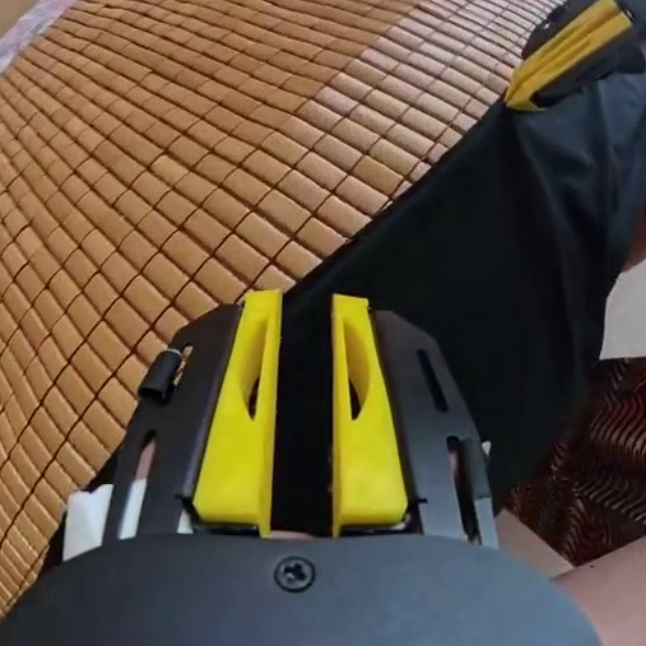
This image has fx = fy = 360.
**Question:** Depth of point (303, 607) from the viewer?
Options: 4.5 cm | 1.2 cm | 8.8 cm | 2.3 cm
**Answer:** 4.5 cm

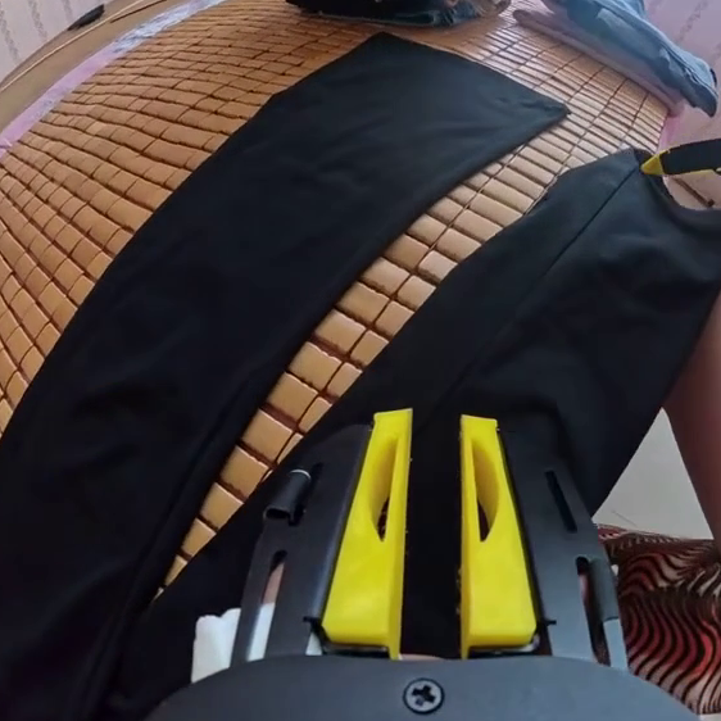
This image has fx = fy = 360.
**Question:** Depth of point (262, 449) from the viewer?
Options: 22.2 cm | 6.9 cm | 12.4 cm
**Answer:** 22.2 cm

